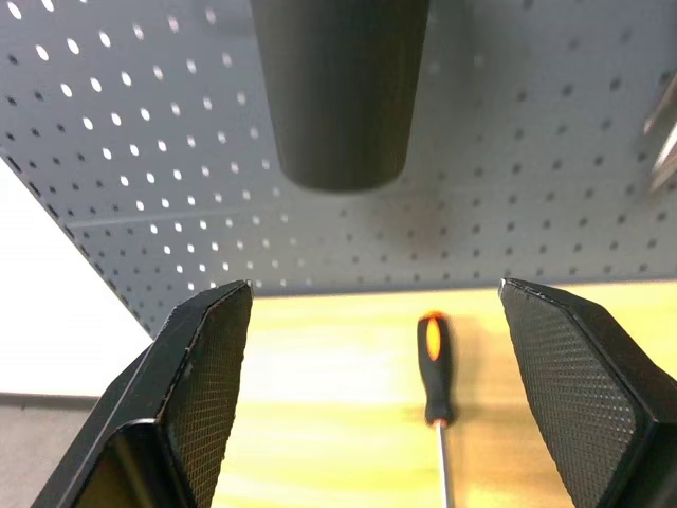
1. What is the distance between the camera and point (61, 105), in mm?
307
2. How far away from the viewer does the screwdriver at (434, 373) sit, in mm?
286
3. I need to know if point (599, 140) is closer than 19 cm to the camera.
no
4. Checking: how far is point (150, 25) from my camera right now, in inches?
10.1
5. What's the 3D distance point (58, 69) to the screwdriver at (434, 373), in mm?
336
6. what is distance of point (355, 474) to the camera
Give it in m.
0.258
